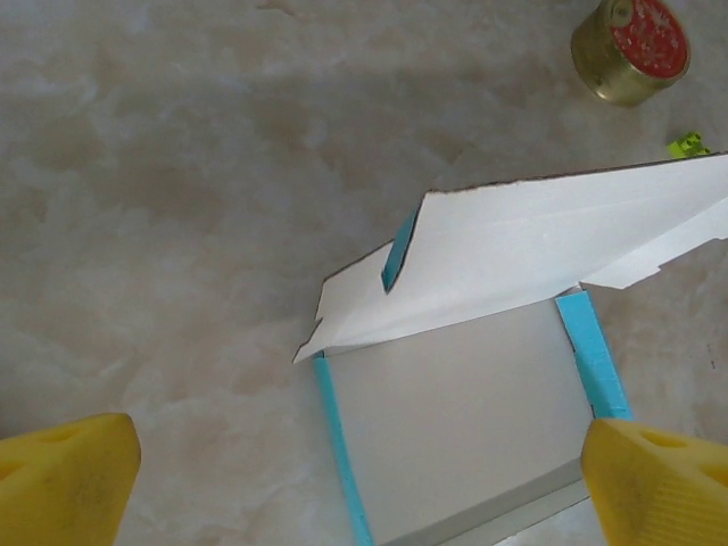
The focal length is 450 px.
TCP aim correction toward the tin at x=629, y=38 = right: 234 mm, then up: 90 mm
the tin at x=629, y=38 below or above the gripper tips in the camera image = above
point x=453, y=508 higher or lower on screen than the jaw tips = lower
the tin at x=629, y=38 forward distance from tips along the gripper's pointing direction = 370 mm
